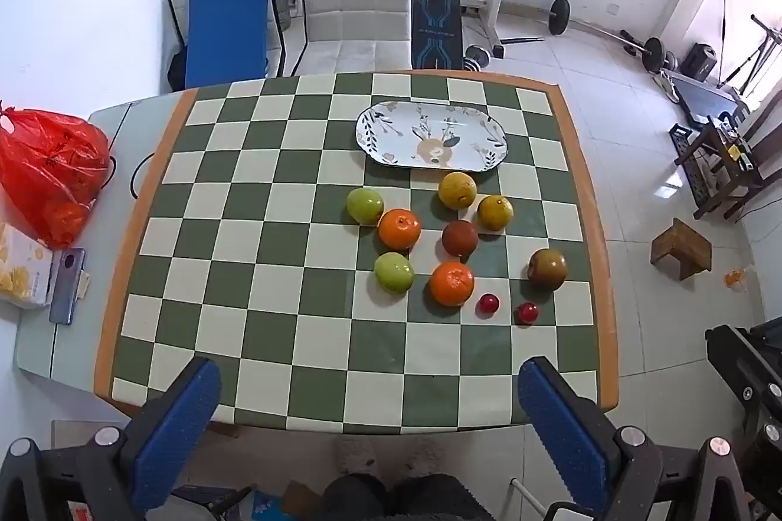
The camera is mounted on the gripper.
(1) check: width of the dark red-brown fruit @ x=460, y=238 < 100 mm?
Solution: Yes.
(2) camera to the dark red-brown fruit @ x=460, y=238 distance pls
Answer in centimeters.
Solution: Around 51.4 cm.
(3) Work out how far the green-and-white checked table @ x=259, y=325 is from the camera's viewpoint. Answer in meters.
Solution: The camera is 0.514 m from the green-and-white checked table @ x=259, y=325.
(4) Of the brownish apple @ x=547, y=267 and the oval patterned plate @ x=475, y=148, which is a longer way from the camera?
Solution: The oval patterned plate is further.
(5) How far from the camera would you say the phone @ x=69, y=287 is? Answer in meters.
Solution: The depth is 0.529 m.
